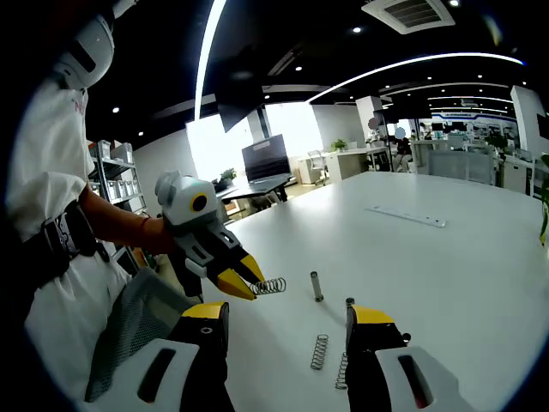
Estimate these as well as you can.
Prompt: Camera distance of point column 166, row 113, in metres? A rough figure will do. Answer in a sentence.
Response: The depth at point column 166, row 113 is 2.8 m.

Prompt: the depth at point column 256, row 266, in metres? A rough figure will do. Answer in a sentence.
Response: The camera is separated from point column 256, row 266 by 0.2 m.

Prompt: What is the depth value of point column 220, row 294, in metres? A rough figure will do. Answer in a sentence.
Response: The depth at point column 220, row 294 is 0.4 m.

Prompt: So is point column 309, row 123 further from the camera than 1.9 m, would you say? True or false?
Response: True.

